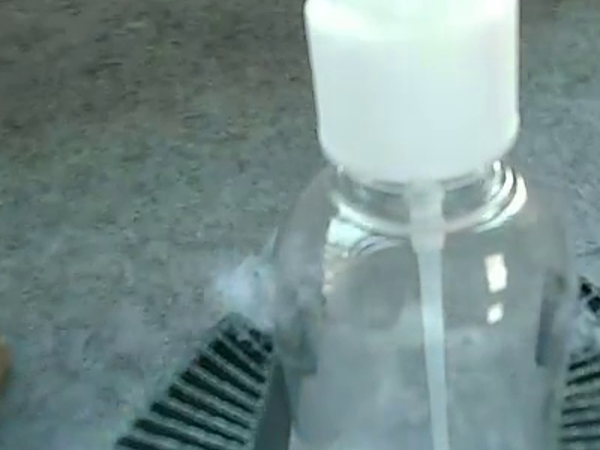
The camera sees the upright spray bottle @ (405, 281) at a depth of 8 cm.
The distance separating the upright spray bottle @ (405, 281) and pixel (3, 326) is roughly 23 cm.
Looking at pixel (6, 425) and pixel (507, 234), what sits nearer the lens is pixel (507, 234).
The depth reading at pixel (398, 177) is 7 cm.
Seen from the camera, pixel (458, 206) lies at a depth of 8 cm.
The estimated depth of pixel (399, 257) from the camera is 8 cm.
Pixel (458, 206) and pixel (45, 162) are 27 cm apart.
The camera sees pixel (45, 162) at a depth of 31 cm.
